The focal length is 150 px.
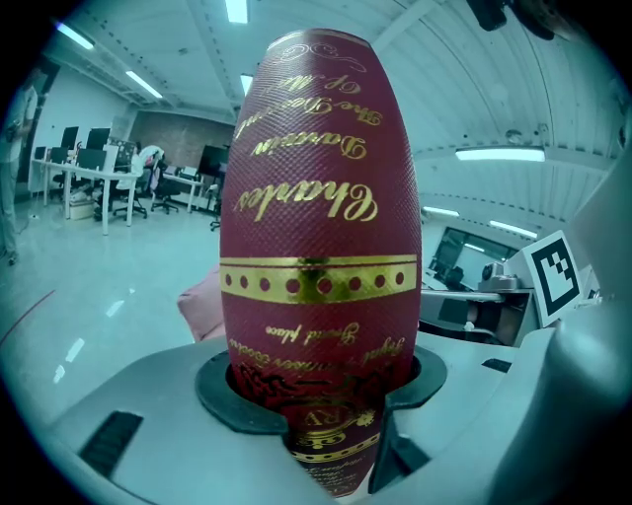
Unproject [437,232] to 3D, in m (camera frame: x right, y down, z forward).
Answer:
(4.349, -0.758, 4.586)

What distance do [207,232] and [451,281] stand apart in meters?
7.028

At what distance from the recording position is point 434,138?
5.880 feet

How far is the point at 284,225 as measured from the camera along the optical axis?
42mm

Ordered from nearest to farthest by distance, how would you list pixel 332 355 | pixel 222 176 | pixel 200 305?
pixel 332 355 < pixel 200 305 < pixel 222 176

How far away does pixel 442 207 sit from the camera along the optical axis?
4.041 m

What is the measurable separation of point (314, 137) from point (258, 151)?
0.020 m

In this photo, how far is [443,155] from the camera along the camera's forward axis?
2.036 m

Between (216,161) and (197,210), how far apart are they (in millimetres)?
1272

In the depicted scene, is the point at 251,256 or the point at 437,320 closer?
the point at 251,256

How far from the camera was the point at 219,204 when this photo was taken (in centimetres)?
246.0

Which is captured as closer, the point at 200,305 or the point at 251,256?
the point at 251,256

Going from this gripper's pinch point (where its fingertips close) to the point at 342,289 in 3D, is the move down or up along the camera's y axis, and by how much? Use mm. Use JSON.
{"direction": "up", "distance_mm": 43}

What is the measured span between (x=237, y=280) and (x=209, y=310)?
531mm

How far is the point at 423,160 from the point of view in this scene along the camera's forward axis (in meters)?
2.531

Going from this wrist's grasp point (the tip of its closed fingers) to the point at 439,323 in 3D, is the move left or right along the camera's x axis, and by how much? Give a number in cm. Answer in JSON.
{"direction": "right", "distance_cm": 9.9}

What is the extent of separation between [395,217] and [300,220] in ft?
0.104

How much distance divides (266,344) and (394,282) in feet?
0.156

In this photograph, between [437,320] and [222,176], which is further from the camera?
[222,176]

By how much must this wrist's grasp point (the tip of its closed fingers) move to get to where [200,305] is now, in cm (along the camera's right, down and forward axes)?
(-38.2, 11.4, 27.9)

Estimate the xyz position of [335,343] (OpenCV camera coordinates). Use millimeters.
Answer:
(5, 28, 41)

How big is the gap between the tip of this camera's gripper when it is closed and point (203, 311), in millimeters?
492

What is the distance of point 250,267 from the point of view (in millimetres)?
45

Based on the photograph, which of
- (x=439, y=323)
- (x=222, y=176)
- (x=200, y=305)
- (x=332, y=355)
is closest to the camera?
(x=332, y=355)

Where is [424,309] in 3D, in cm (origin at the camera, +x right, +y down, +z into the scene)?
(9.5, 5.1, 11.4)

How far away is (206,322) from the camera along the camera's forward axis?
40.0 cm

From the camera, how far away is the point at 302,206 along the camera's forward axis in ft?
0.137
